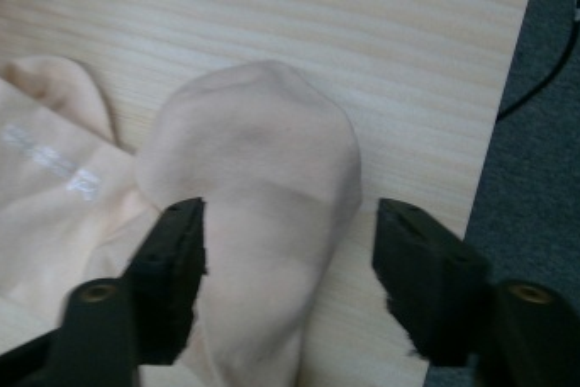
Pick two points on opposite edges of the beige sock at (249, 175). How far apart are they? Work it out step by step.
Real span ≈ 13.6 cm
Edge pixels: (223, 70), (298, 365)
Span in pixels = √((298 - 223)² + (365 - 70)²) = 304 px
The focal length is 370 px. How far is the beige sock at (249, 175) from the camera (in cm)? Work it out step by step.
Distance = focal length · real span / span in pixels = 370 · 13.6 / 304 = 16.6 cm
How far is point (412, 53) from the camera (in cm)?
16.6
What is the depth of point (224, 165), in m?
0.163
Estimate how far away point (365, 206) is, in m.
0.162
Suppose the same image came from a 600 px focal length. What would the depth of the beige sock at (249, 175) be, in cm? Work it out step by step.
Distance = focal length · real span / span in pixels = 600 · 13.6 / 304 = 26.8 cm
